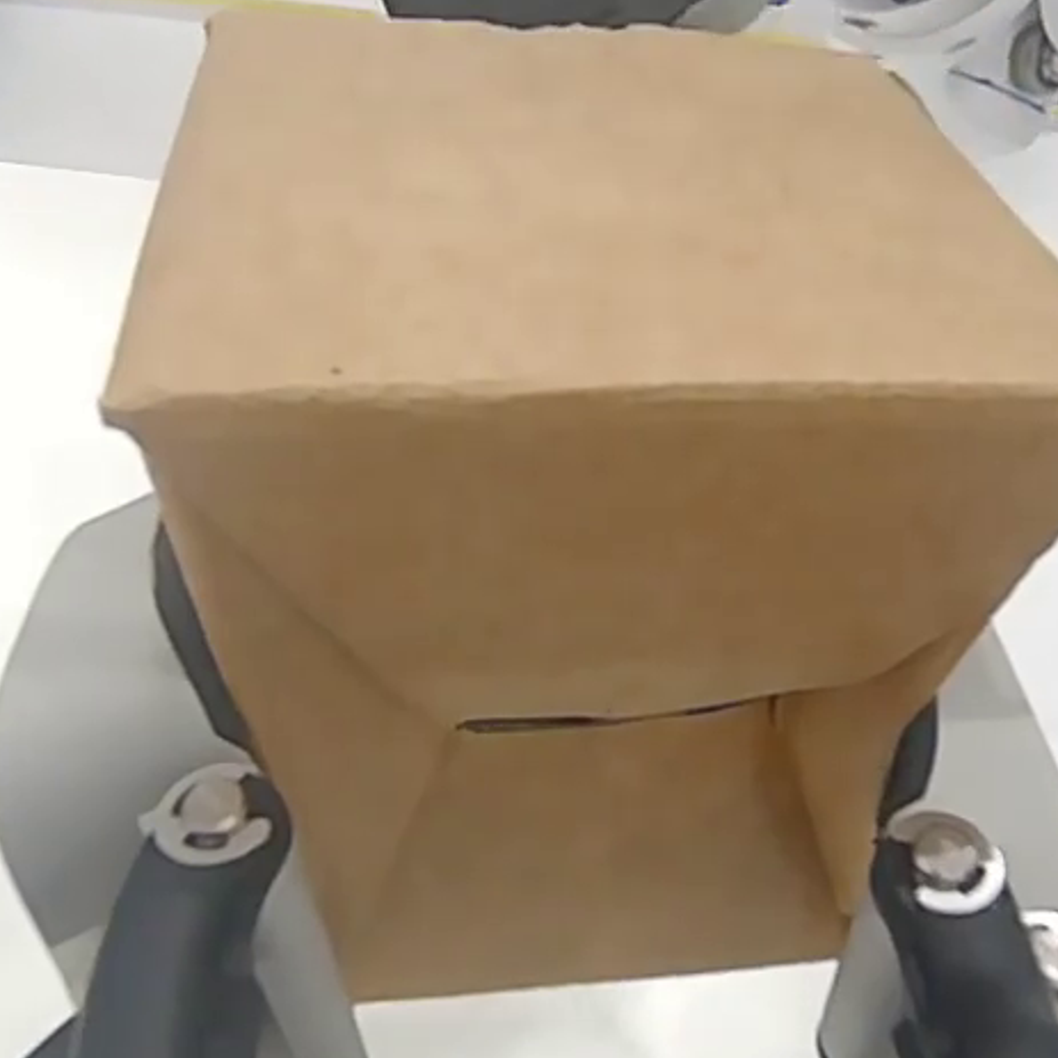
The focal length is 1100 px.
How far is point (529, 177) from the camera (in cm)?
9.1
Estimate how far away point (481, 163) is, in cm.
9.2
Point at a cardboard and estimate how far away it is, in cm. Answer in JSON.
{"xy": [604, 423], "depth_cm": 7.3}
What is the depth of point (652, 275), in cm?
8.2
